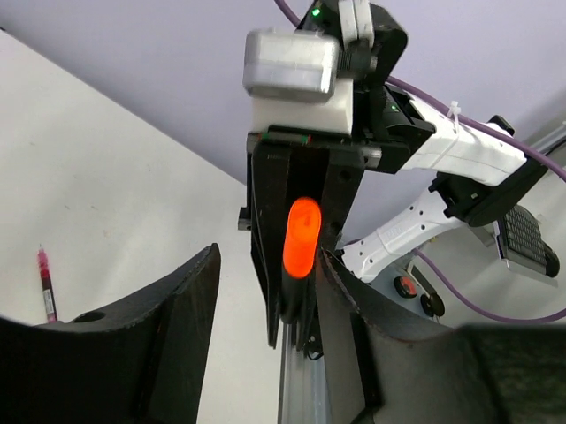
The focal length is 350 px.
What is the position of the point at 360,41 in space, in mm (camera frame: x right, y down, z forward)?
(36, -80, 158)

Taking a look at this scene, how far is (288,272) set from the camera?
179 mm

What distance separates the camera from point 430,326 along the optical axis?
0.237ft

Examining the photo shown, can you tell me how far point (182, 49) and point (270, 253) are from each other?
1.994ft

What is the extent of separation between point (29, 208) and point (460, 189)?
58.5cm

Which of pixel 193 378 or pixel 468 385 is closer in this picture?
pixel 468 385

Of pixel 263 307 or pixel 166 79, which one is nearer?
pixel 263 307

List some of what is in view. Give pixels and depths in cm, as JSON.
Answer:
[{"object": "orange cap", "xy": [301, 234], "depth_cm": 16.0}, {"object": "thin dark-red pen", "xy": [44, 284], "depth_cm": 41.3}]

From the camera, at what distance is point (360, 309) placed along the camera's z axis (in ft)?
0.28

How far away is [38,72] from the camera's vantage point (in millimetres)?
609

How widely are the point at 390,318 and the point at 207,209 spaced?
628 mm

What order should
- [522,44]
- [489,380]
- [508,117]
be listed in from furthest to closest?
1. [508,117]
2. [522,44]
3. [489,380]

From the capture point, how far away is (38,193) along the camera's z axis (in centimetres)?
48.0

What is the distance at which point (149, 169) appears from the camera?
25.40 inches

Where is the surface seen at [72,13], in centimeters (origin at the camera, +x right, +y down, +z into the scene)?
(-38.8, -37.4, 63.7)

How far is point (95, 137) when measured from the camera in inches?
23.82

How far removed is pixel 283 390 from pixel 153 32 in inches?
26.88

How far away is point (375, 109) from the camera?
271 millimetres
